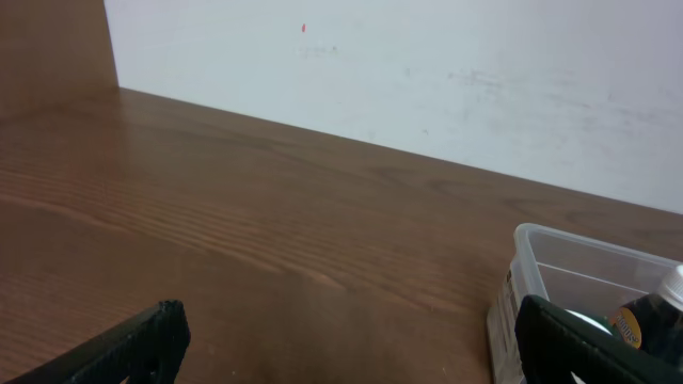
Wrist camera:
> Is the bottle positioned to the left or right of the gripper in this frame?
right
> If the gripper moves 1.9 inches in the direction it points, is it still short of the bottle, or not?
yep
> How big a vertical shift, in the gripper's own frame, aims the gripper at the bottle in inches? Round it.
4 inches down
